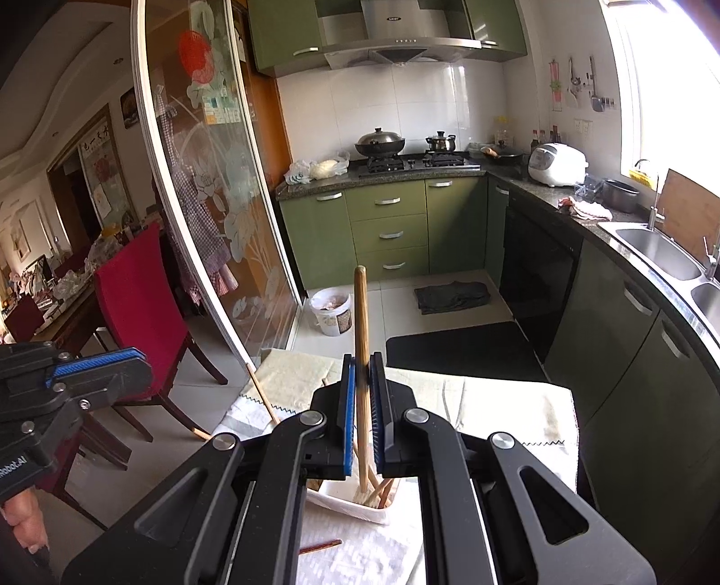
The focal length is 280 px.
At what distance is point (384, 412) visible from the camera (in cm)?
8.5

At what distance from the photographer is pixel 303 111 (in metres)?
1.684

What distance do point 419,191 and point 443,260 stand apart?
1.682 ft

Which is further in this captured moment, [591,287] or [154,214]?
[154,214]

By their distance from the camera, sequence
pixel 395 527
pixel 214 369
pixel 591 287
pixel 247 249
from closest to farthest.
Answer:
pixel 395 527 → pixel 591 287 → pixel 247 249 → pixel 214 369

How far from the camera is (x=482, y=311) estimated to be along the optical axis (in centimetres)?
158.5

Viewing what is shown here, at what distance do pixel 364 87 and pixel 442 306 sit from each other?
1641mm

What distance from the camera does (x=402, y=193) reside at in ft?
5.012

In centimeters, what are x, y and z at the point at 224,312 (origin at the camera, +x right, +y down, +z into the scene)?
(-48.6, 5.4, 93.1)

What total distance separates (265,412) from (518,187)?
1.346m

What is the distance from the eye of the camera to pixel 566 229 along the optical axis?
2.584 ft

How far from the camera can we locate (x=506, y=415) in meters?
0.366

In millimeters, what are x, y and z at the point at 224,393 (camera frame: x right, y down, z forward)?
(-757, 546, 1387)

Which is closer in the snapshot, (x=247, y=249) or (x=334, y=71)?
(x=247, y=249)

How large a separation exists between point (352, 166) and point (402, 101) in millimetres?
642

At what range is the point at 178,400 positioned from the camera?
1.354 m

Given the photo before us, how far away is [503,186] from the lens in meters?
1.241

